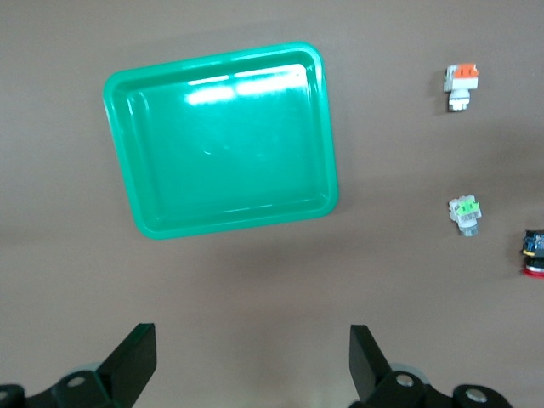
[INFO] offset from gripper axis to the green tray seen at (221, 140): 7.6 centimeters left; 13.7 centimeters up
